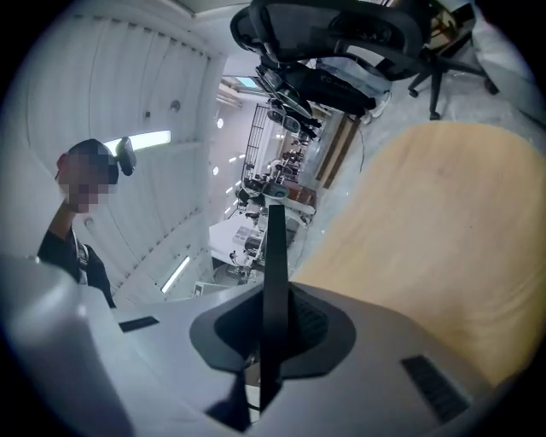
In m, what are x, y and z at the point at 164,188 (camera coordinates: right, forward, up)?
(-2.199, 2.074, 0.617)

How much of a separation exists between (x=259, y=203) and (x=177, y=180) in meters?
1.950

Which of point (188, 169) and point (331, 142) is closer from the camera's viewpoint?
point (331, 142)

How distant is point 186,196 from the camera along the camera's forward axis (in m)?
2.848

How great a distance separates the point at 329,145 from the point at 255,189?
4.855 feet

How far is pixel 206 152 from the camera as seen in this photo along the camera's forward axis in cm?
263.0

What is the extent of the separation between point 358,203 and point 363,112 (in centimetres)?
155.0

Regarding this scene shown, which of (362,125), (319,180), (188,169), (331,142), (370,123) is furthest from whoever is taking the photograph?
(188,169)

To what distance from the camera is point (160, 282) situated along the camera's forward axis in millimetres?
2510

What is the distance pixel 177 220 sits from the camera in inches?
110.13

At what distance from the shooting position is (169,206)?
7.789 feet

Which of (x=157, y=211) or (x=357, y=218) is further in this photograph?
(x=157, y=211)

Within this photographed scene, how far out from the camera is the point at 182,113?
1713mm

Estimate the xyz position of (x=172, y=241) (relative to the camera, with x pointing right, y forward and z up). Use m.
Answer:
(-2.471, 2.633, -0.559)

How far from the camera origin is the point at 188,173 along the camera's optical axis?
262.3cm

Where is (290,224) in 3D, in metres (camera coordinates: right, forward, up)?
(0.426, 3.333, -0.132)

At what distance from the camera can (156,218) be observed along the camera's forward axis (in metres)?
2.097

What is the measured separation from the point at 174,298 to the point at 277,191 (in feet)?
14.847

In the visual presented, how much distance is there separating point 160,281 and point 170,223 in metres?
1.606

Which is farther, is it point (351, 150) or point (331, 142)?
point (331, 142)

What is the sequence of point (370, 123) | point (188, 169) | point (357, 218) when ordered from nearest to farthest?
1. point (357, 218)
2. point (370, 123)
3. point (188, 169)

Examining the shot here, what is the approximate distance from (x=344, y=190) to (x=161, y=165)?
301.8 cm

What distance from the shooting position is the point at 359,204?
0.324 meters
